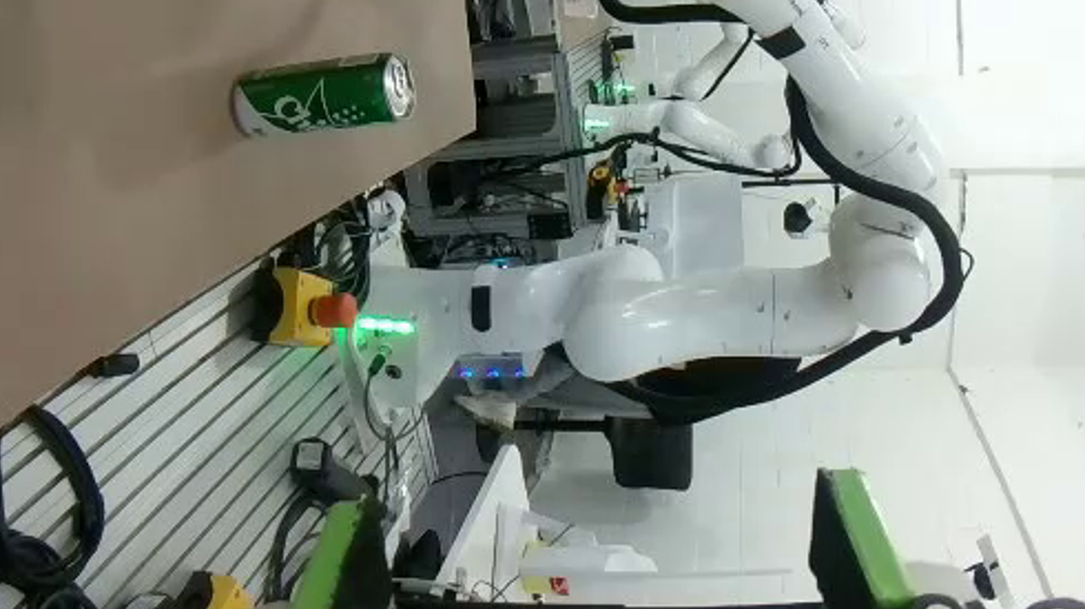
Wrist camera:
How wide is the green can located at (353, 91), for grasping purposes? 4.7 centimeters.
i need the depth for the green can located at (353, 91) 54.5 centimeters.
